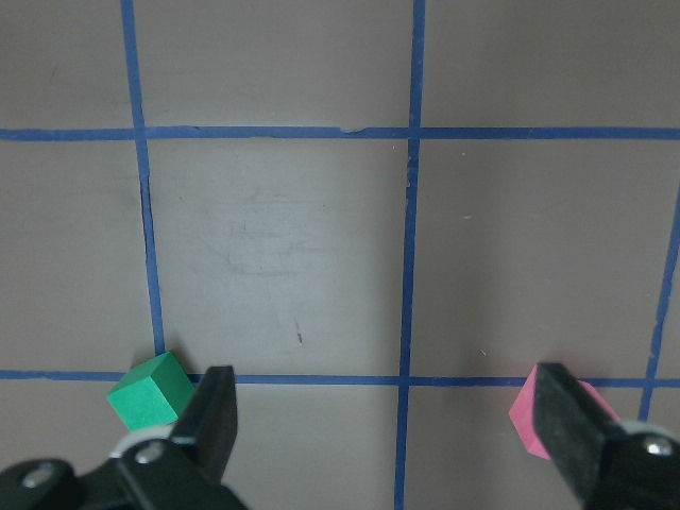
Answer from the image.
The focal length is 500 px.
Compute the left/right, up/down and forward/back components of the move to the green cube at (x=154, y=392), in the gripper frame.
left: 7.4 inches; down: 5.5 inches; forward: 9.9 inches
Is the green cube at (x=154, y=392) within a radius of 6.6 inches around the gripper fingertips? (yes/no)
no
